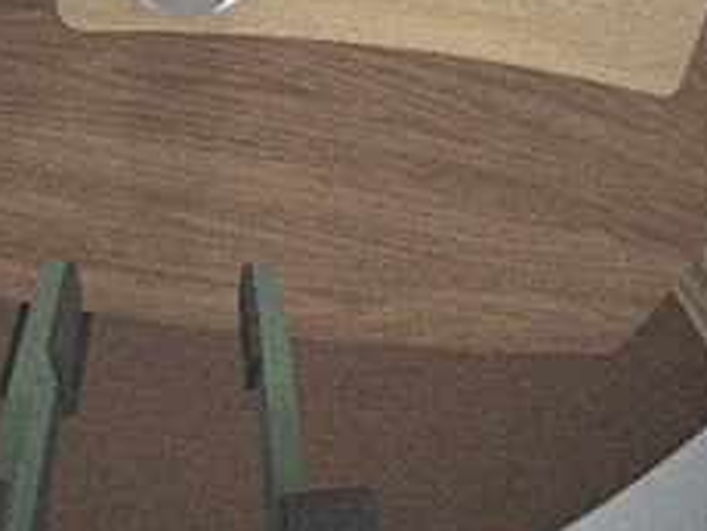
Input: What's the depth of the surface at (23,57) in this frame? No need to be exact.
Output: around 26 centimeters
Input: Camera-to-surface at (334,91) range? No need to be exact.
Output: around 34 centimeters
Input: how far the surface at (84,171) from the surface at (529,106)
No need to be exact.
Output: around 33 centimeters
